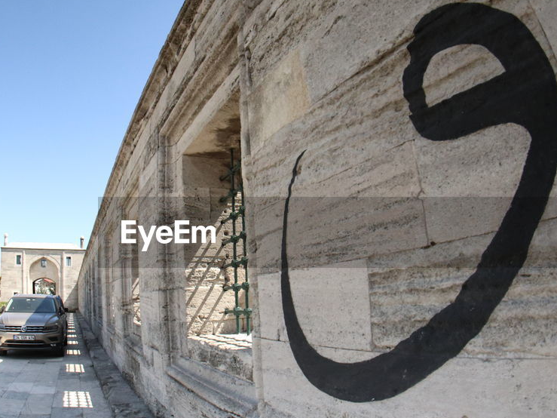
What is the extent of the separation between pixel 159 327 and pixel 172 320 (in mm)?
167

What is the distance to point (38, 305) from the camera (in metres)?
10.0

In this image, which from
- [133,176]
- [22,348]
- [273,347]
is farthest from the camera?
[22,348]

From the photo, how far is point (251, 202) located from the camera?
2.31 meters

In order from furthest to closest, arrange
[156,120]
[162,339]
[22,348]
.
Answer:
1. [22,348]
2. [156,120]
3. [162,339]

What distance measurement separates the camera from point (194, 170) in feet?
12.4

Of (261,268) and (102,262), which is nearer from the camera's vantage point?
(261,268)

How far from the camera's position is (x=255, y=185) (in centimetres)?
229

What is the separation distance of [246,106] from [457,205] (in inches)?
56.7

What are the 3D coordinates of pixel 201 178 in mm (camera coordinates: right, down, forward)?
(-697, -266, 3806)

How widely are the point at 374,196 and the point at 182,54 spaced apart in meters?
2.71

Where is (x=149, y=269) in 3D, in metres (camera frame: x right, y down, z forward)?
(-1.30, 0.61, 4.18)

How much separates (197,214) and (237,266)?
792mm

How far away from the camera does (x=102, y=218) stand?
9.28 m

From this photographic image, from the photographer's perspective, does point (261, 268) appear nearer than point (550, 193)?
No

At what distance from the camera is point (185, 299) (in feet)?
11.7

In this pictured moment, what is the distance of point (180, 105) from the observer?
3594 mm

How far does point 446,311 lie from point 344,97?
90cm

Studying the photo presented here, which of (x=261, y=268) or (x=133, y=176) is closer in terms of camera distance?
(x=261, y=268)

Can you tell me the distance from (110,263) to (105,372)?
7.69 ft

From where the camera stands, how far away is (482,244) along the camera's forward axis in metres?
1.27

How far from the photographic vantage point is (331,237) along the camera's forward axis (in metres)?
1.75

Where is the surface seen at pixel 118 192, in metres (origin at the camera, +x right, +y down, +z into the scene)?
(-2.64, -0.27, 6.90)
